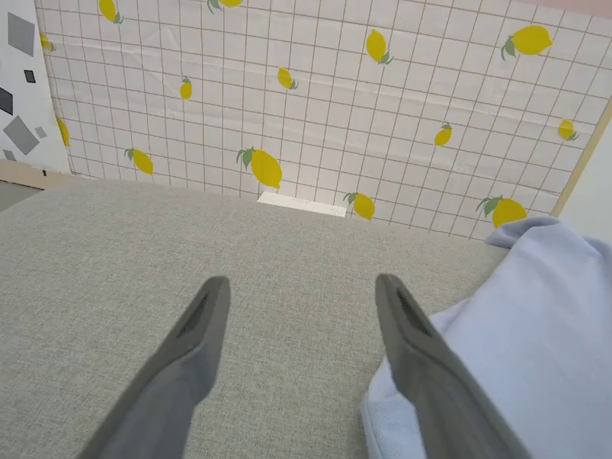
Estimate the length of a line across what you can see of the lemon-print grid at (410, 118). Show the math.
True size: about 124.6 cm
Endpoints: (65, 118), (597, 118)
Size in pixels = 597 - 65 = 532 px
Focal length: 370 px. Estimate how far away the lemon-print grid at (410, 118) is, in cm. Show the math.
Depth = focal length * true size / size in pixels = 370 * 124.6 / 532 = 86.7 cm
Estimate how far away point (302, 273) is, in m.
0.307
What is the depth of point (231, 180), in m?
0.975
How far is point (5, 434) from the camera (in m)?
0.180
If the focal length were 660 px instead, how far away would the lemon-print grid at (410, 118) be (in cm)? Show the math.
Depth = focal length * true size / size in pixels = 660 * 124.6 / 532 = 154.6 cm
